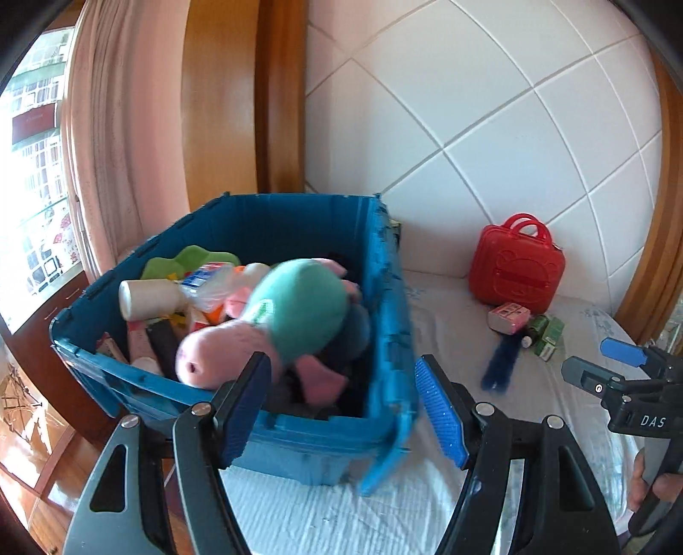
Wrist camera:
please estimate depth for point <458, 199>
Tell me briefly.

74.3 centimeters, roughly.

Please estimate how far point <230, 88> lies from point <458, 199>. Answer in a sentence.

I'd say 77.4 centimeters.

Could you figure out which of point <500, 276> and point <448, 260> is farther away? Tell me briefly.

Looks like point <448, 260>.

